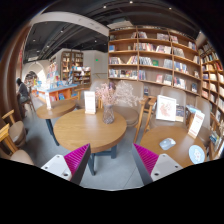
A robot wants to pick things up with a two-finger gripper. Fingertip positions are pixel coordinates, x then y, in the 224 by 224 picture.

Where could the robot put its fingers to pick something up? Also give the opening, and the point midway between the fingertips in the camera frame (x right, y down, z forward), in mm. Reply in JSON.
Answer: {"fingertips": [[161, 141], [168, 149]], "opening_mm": 85, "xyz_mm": [320, 204, 428]}

